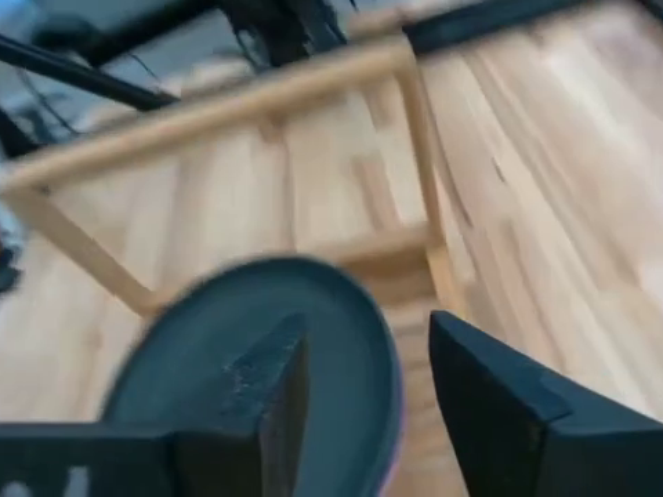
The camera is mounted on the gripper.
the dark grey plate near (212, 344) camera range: 30cm.
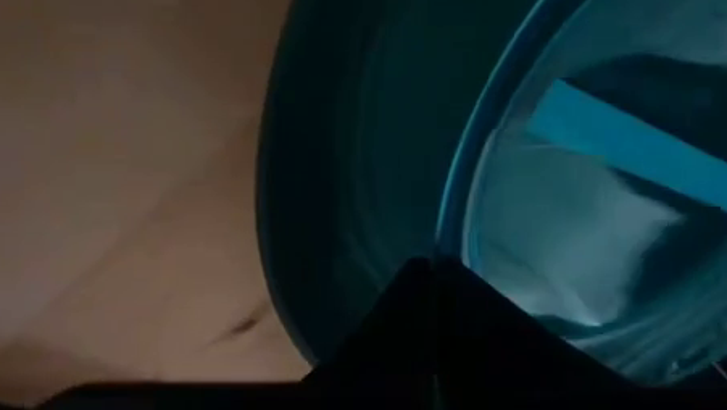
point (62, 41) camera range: 9cm.
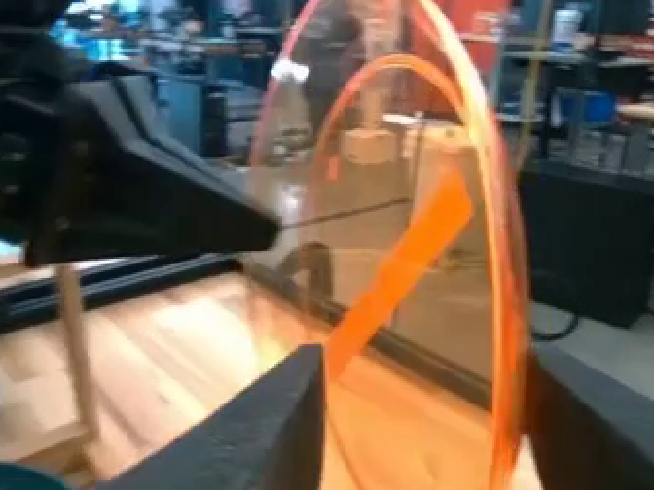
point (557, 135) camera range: 347cm.
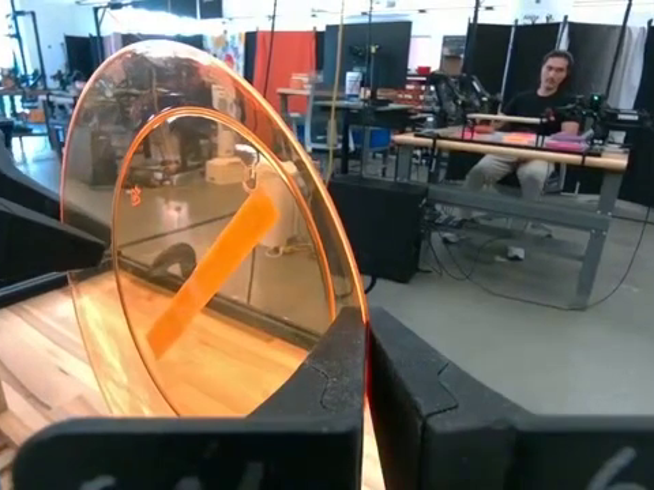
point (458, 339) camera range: 217cm.
